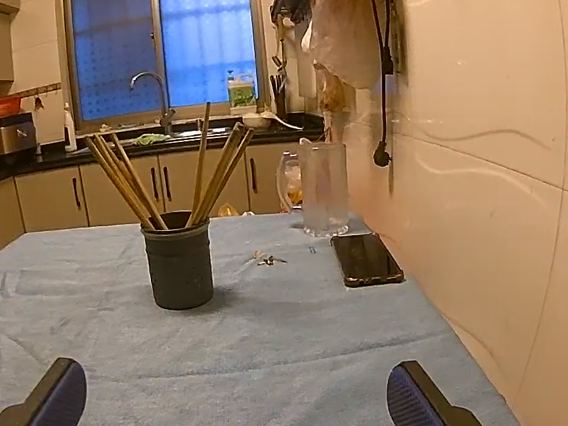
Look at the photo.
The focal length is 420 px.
**With col = int(2 * x / width), which index would the dark cup get, column 0 or column 1?**
column 0

**If the photo were flipped horizontally, which side would the dark cup be on, left or right?**
right

